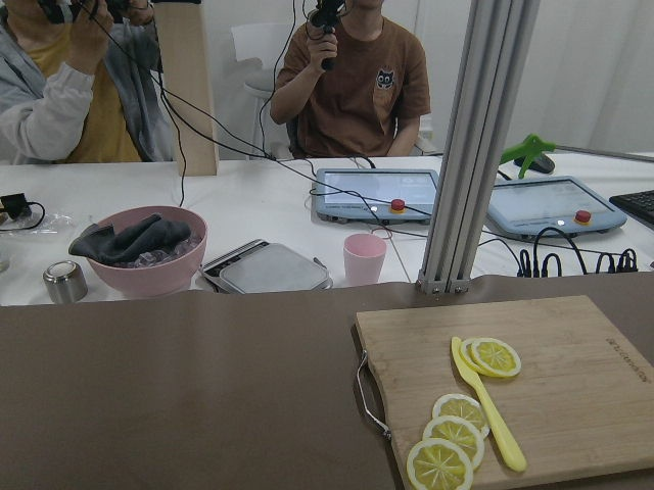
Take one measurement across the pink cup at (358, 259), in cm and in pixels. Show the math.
Actual size: about 6.4 cm
Endpoints: (344, 259), (383, 259)
Apparent size = 383 - 344 = 39 px
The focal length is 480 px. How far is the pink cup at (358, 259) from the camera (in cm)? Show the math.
Depth = focal length * actual size / apparent size = 480 * 6.4 / 39 = 78.8 cm
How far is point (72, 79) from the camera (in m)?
1.055
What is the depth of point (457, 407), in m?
0.488
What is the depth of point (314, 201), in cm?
109.7
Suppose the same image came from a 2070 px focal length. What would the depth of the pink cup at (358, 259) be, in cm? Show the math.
Depth = focal length * actual size / apparent size = 2070 * 6.4 / 39 = 339.7 cm
